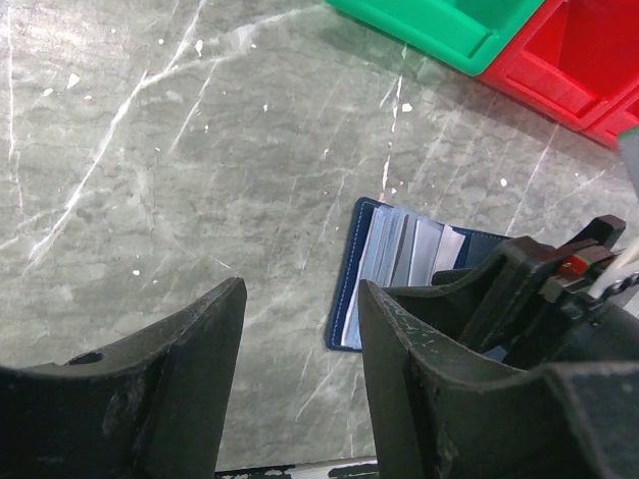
The spot at 170,412 vs the spot at 389,284: is the first one farther from the camera? (yes/no)
Answer: no
which of the spot at 334,50 and the spot at 19,225 does the camera see from farther away
Tell me briefly.
Answer: The spot at 334,50 is the more distant one.
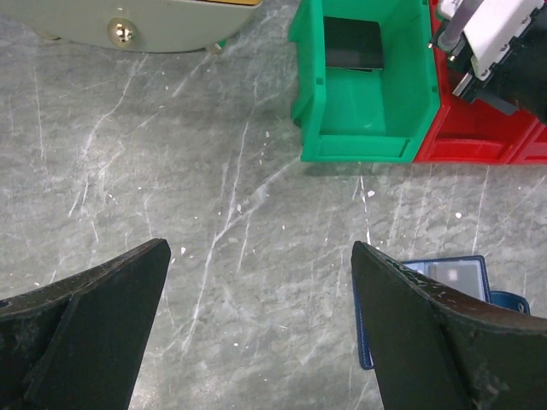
The spot at 339,230 vs the spot at 516,180: is the first one farther from the camera? (yes/no)
Answer: no
which of the spot at 43,313 and the spot at 379,207 does the camera see from farther away
Tell me briefly.
Answer: The spot at 379,207 is the more distant one.
